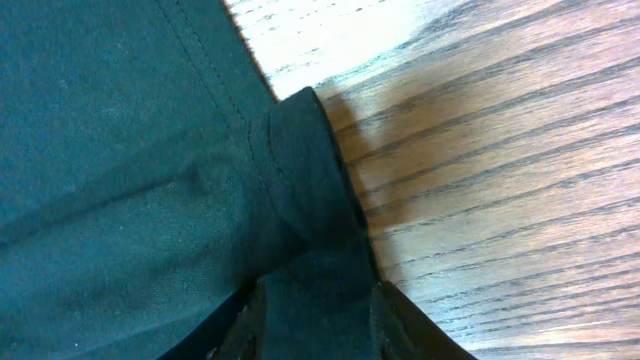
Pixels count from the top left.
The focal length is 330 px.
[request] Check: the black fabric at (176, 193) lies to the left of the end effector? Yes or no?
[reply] Yes.
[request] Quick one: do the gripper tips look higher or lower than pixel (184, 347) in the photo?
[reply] Higher.
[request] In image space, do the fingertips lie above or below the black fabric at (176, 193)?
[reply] Below.
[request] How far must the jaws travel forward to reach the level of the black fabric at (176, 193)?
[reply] Around 0.037m.
